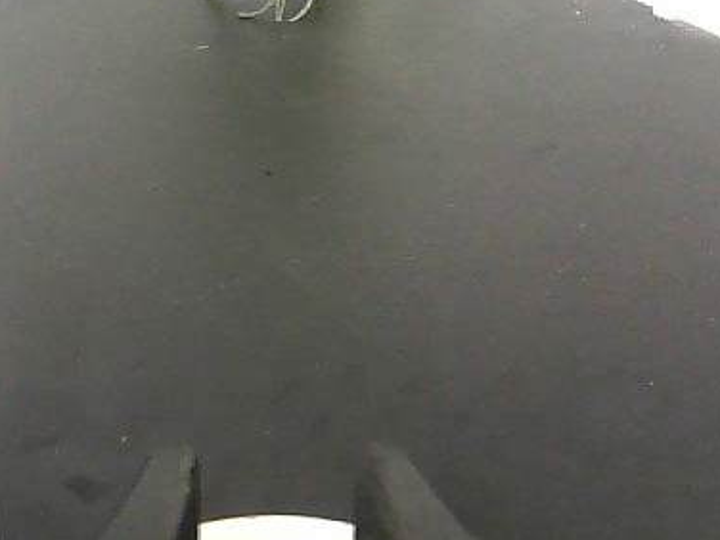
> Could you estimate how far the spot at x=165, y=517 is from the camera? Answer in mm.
99 millimeters
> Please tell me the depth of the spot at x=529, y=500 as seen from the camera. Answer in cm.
43.5 centimeters
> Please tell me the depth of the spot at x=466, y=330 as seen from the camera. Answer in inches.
21.5 inches
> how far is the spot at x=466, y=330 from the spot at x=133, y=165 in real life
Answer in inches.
11.9 inches
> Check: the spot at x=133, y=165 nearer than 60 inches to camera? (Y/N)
Y
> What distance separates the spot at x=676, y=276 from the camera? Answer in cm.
60.9 centimeters
